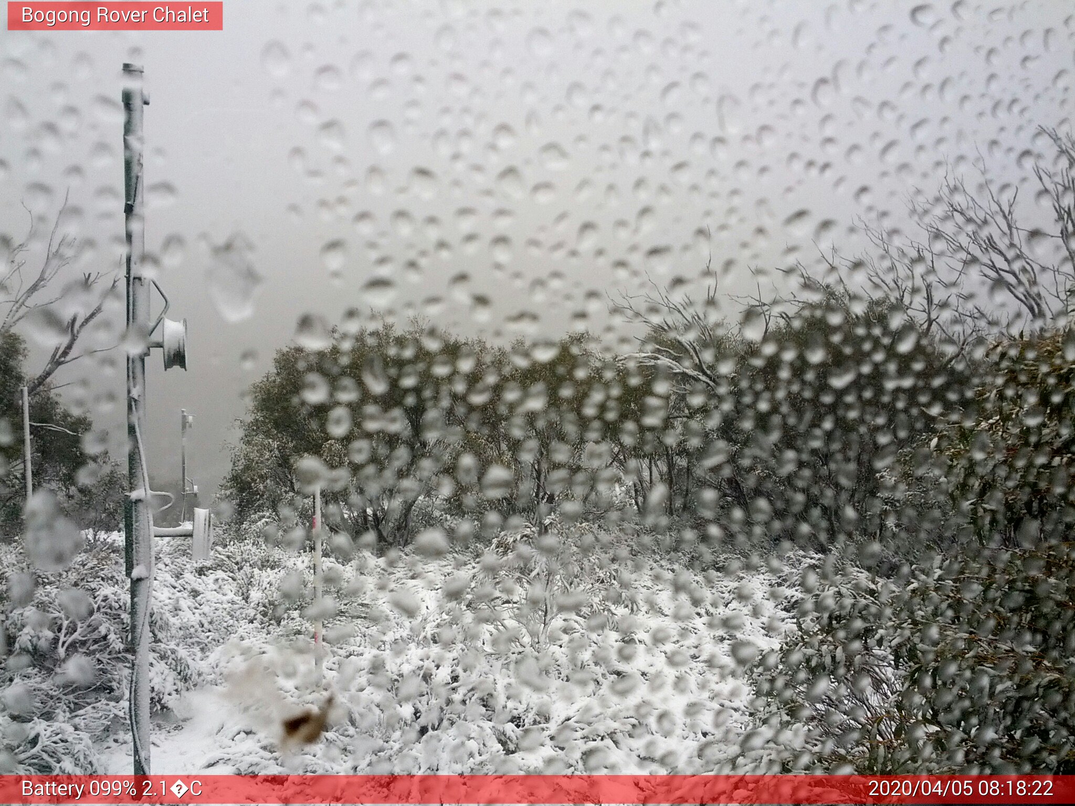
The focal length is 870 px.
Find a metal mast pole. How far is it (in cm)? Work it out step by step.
Position in the image: (133, 418)
Edges: (128, 63), (139, 773)
Apparent size = √((139 - 128)² + (773 - 63)²) = 710 px
Real size ≈ 397.6 cm
Distance = focal length · real size / apparent size = 870 · 397.6 / 710 = 487.2 cm
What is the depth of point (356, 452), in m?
7.145
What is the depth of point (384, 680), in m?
6.171
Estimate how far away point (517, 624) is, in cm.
694.6
